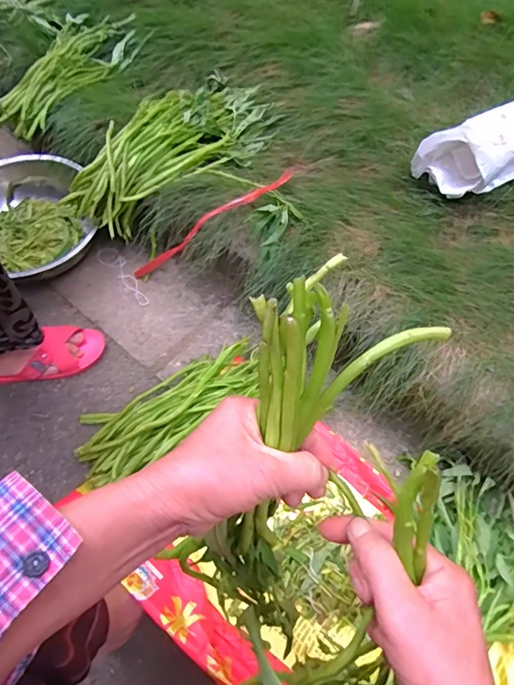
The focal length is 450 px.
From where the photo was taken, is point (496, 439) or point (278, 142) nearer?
point (496, 439)

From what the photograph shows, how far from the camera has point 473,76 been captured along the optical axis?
3.634 feet

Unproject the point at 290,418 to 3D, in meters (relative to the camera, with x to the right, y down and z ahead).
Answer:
(0.021, 0.049, 0.292)

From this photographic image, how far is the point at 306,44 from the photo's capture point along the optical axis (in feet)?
3.705

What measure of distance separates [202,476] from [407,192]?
33.37 inches

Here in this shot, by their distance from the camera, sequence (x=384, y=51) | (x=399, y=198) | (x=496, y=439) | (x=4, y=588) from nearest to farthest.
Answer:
(x=4, y=588)
(x=496, y=439)
(x=399, y=198)
(x=384, y=51)

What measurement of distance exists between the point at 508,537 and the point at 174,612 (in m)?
0.501

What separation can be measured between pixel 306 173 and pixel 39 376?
27.29 inches

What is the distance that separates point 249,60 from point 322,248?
64.2 centimetres

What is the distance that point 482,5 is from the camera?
1.211m

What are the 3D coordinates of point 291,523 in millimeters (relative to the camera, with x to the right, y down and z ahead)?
(57, 297, 744)

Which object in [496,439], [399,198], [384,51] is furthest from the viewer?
[384,51]

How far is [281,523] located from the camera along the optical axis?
0.747 m

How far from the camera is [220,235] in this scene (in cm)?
81.8

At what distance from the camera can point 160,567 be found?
2.109ft

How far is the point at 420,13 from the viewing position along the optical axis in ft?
3.736

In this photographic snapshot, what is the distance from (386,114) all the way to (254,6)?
52.2cm

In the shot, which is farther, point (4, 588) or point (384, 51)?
point (384, 51)

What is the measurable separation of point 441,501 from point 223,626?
0.399 metres

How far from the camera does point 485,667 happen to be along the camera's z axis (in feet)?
0.801

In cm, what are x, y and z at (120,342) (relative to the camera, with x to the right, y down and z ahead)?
(-27.0, 0.1, 90.1)

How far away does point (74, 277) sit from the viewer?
976 mm
